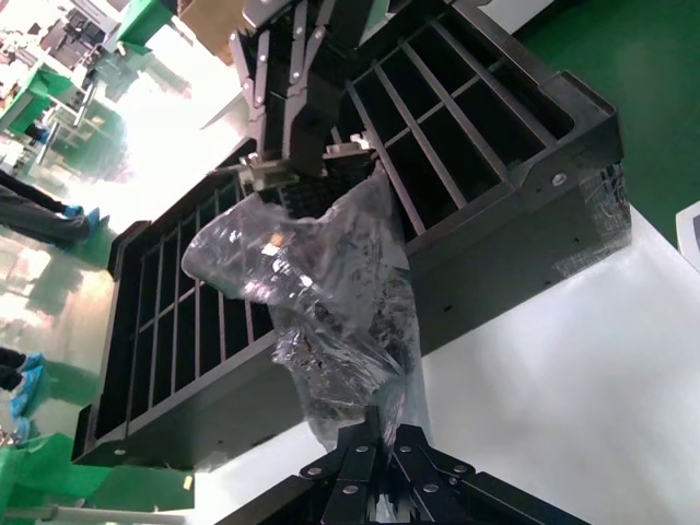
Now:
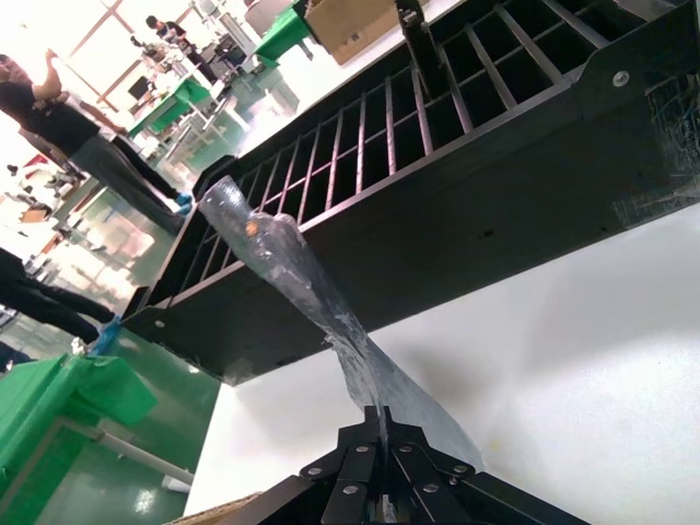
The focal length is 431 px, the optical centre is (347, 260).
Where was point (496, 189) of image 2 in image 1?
[451, 276]
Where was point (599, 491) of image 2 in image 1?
out of view
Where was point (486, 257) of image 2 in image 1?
[445, 324]
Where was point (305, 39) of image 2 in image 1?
[173, 19]
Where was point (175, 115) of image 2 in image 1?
[35, 112]
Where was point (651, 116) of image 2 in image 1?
[585, 199]
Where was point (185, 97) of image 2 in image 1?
[42, 91]
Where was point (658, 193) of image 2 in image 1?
[592, 248]
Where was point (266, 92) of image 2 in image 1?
[139, 73]
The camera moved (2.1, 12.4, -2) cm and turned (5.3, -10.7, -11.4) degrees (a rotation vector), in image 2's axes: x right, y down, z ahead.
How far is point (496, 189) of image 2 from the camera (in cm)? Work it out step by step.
In image 1: (451, 276)
Lens distortion: small
Without the rotation = (451, 276) rotated by (-5.3, 10.7, 11.4) degrees = (532, 349)
Parallax in y = 349 − 189 = 160 px
Pixels from centre = 349 − 260 = 89 px
Depth = (focal length × move down − pixels from centre × move ahead) ÷ parallax = (431 × 12.4 − 89 × (-2)) ÷ 160 = (5344.4 − (-178)) ÷ 160 = 5522.4 ÷ 160 = 34.5 cm
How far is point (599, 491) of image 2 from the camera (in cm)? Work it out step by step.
In image 1: out of view, so can't triangulate
Estimated depth ≈ 26.6 cm
